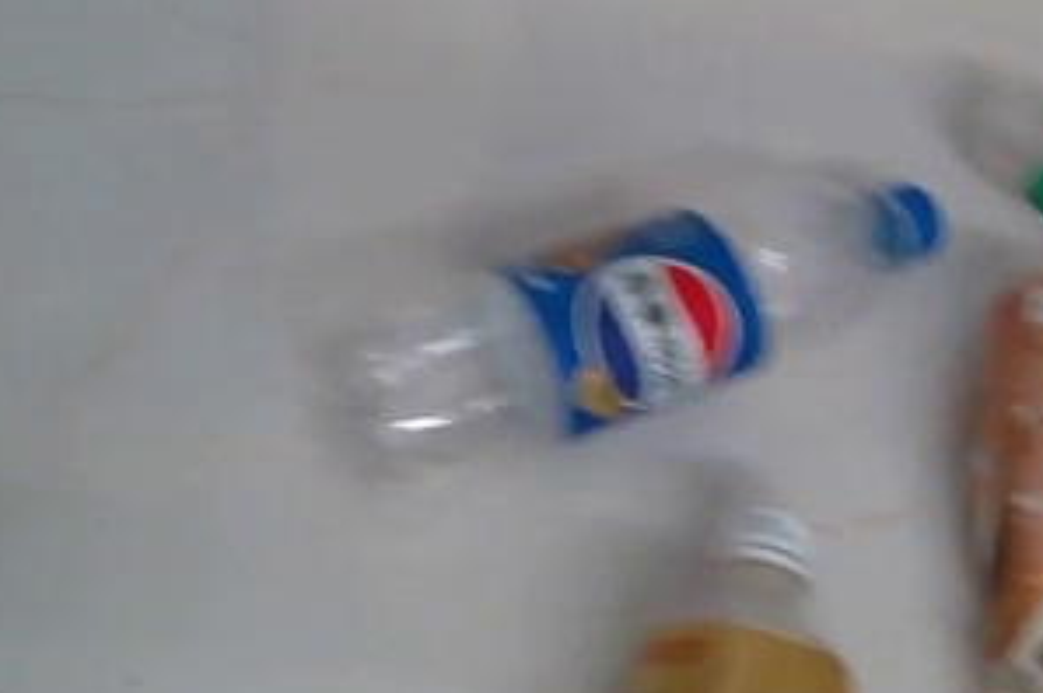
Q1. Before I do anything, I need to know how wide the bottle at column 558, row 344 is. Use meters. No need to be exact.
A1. roughly 0.06 meters

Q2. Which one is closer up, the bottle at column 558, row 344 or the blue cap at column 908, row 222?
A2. Looks like the bottle.

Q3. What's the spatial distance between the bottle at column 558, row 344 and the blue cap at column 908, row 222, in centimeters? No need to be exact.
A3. Somewhere around 15 centimeters.

